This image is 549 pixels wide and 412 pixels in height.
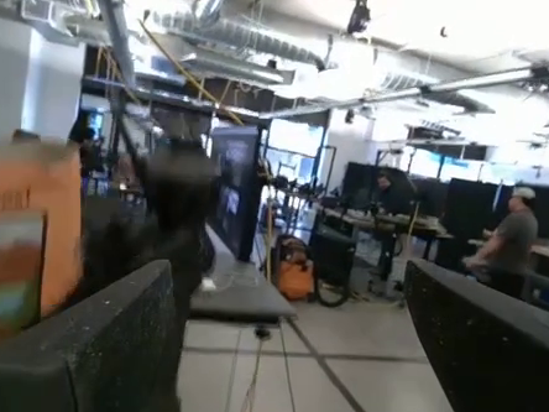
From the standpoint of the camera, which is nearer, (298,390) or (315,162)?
(298,390)

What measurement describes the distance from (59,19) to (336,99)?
389.4 centimetres

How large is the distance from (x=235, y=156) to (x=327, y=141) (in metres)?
4.883

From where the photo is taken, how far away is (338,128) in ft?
19.756

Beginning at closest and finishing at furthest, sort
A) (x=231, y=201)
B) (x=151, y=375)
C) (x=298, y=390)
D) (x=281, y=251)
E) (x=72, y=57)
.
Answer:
(x=151, y=375) < (x=231, y=201) < (x=298, y=390) < (x=281, y=251) < (x=72, y=57)

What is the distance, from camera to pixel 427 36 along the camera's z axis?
4.472m

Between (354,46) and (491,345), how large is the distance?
17.564 feet

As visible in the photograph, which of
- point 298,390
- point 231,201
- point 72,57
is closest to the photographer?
point 231,201

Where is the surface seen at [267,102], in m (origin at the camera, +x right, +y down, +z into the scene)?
(-0.111, -1.586, 6.152)

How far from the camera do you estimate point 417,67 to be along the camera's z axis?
496.0 cm

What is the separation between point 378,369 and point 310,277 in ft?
4.759

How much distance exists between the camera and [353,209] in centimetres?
583.7

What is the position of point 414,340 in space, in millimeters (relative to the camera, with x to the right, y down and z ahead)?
(1385, 1334, 4037)

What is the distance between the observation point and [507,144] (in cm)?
558.1

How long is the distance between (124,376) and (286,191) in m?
5.770

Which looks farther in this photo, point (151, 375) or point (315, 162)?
point (315, 162)

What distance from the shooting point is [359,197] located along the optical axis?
19.231ft

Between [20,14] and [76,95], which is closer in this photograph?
[20,14]

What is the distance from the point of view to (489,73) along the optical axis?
4.591 meters

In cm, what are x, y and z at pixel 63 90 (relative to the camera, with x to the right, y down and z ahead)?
(-287.0, -156.6, 531.6)

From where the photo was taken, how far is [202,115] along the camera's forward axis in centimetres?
590.9

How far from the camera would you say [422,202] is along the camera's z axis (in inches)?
218.48

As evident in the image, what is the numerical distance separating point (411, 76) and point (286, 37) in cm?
159.6
